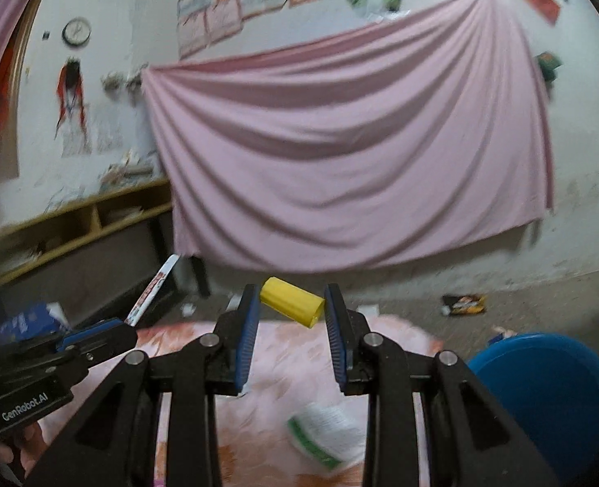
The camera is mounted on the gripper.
depth of the spot at 286,195 relative to the yellow tube near 290,307, how much more
Round it.
Answer: By about 0.87 metres.
Which is nearer to us in this shot, the spot at 212,379 or the spot at 88,313?
Answer: The spot at 212,379, I think.
What's the z-distance of the spot at 421,105 from the camera? Round it.
Answer: The depth is 0.74 metres.
I'd like to know the distance between the spot at 300,391 and the yellow tube near 290,307. Round it.
Answer: roughly 0.15 metres
Give me the range from the camera to the spot at 461,334. Round it.
Answer: Close to 0.78 metres.
